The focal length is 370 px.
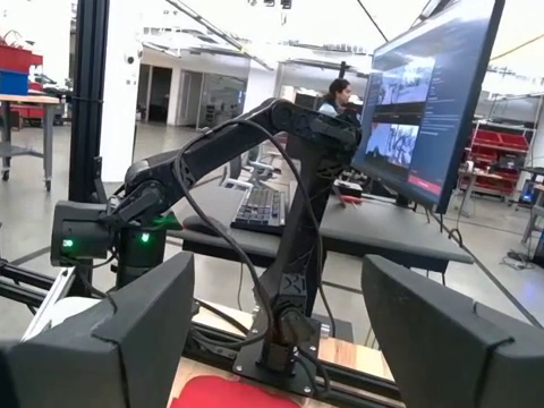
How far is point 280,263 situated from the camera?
0.55m

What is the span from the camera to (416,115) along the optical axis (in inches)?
35.35

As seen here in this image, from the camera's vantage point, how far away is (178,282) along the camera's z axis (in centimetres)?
8.8

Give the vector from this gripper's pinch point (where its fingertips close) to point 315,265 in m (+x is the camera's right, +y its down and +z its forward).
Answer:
(0.061, 0.072, 0.440)

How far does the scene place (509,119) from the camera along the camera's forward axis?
4.98 meters

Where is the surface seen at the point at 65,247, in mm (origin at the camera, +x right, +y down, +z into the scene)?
(-238, 50, 404)

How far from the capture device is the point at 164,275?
8.6 centimetres

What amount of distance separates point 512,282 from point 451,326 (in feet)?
14.31

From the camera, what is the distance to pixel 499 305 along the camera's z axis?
313.6 cm

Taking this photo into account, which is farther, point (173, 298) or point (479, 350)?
point (173, 298)

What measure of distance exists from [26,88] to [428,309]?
3.85 metres

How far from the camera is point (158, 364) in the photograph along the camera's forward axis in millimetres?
76

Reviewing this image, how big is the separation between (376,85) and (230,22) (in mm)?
4327

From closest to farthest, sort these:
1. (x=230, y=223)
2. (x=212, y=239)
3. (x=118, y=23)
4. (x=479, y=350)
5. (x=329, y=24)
(x=479, y=350) → (x=212, y=239) → (x=230, y=223) → (x=118, y=23) → (x=329, y=24)

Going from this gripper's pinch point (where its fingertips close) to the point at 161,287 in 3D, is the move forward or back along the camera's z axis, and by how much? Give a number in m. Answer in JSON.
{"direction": "back", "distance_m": 0.030}

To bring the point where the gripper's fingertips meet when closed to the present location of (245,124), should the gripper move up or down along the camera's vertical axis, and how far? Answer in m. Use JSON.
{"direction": "up", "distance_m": 0.116}

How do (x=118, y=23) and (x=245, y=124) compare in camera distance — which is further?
(x=118, y=23)

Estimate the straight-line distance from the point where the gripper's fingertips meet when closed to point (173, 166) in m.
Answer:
0.35

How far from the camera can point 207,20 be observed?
4917 mm

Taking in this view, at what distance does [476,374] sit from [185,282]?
0.211 feet

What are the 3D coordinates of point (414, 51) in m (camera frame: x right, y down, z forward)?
(0.362, -0.390, 0.967)

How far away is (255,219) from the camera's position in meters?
1.07

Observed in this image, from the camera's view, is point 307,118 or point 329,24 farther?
point 329,24

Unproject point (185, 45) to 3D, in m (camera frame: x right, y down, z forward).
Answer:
(-1.218, -2.211, 5.065)

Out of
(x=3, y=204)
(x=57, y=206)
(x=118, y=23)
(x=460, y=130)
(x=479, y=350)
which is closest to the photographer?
(x=479, y=350)

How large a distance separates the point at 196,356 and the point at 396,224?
733 millimetres

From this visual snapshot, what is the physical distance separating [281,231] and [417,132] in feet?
1.41
